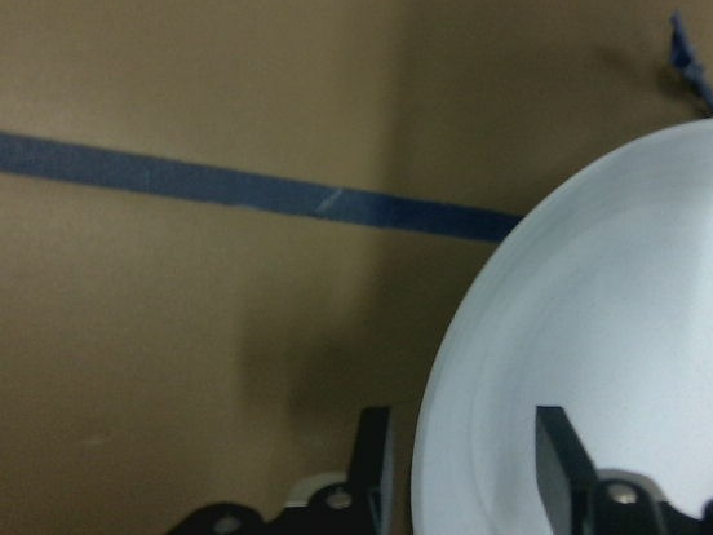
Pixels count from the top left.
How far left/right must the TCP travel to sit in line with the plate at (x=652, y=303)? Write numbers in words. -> Seven centimetres right
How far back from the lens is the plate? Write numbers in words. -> Twenty-one centimetres
